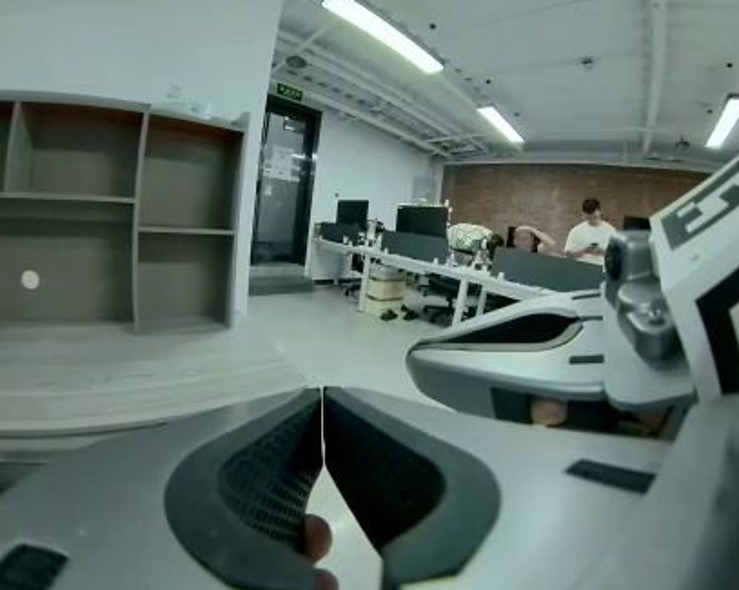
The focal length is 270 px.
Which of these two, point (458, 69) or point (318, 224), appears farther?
point (318, 224)

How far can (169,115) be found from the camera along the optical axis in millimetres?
440

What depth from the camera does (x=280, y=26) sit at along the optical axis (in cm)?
166.3

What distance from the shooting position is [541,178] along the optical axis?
423.6cm

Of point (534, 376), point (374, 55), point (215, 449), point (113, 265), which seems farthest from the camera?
point (374, 55)

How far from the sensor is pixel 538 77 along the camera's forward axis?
226.3cm

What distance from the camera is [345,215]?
3463 mm

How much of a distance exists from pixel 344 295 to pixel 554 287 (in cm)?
270.5

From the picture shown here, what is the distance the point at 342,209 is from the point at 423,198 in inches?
93.67

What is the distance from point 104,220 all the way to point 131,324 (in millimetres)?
294

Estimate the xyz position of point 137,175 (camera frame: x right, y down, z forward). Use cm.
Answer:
(-51.6, -26.1, 44.0)

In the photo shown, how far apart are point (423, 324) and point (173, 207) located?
295.7 centimetres

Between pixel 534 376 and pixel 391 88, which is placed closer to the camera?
pixel 534 376

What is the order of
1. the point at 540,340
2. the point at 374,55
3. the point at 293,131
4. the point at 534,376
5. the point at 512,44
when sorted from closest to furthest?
the point at 534,376 → the point at 540,340 → the point at 512,44 → the point at 374,55 → the point at 293,131

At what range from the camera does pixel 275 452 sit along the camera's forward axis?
0.079m

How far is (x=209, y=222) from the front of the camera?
69.8 cm

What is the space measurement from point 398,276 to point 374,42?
2.522 meters

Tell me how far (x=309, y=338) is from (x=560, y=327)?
239.0 cm

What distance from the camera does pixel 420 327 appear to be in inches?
123.60

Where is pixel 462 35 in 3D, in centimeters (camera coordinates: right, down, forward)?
(96.1, -227.1, 183.3)

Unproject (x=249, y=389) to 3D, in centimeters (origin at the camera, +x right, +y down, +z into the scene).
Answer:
(-22.4, 18.9, 49.0)

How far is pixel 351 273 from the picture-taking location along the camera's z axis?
4.400 m
